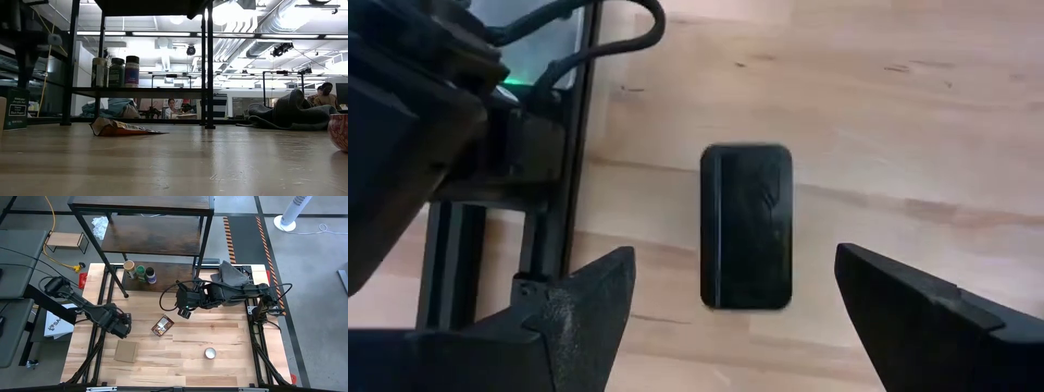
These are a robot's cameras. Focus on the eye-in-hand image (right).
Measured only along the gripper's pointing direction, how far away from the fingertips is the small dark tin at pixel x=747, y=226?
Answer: 0.5 inches.
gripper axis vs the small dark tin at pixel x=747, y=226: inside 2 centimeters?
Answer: Yep.
